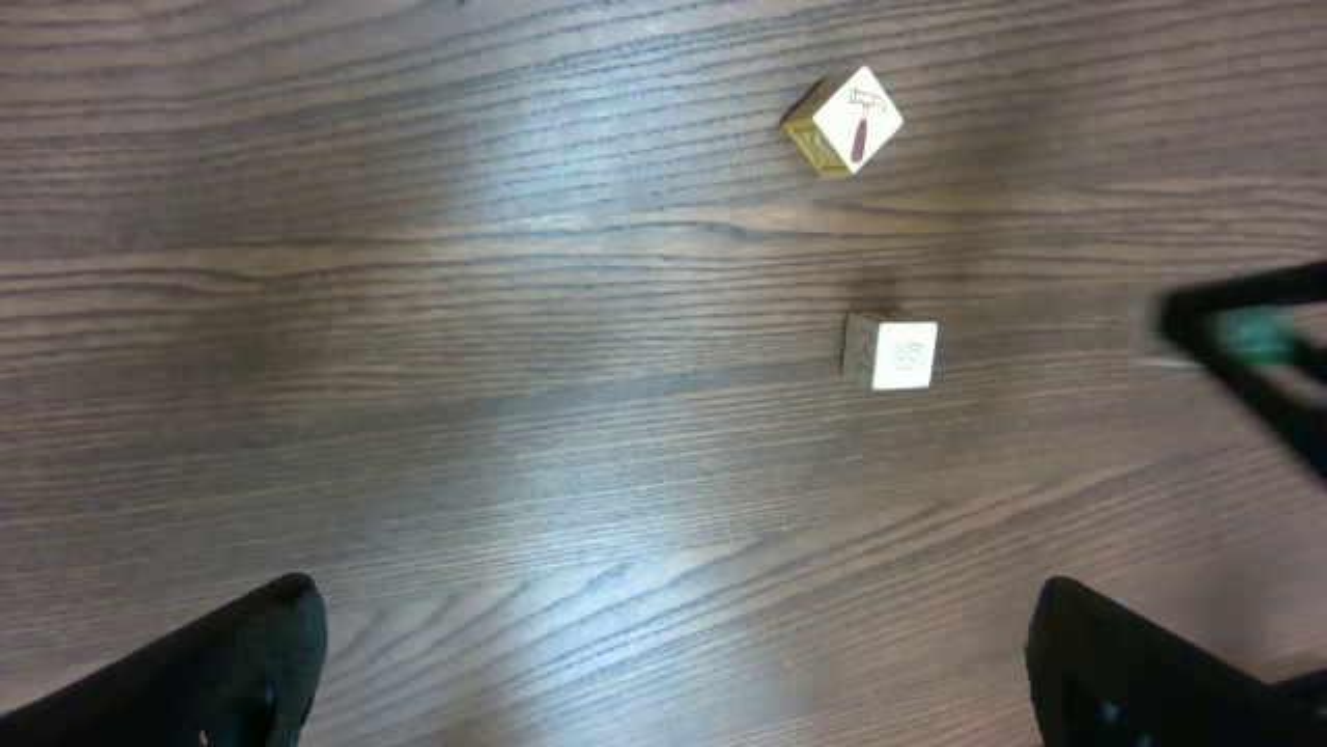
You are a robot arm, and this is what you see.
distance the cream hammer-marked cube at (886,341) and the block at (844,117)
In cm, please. 9.6 cm
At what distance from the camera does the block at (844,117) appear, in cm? 26.5 cm
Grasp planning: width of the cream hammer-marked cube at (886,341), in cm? 4.1 cm
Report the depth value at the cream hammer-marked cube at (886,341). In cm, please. 29.7 cm
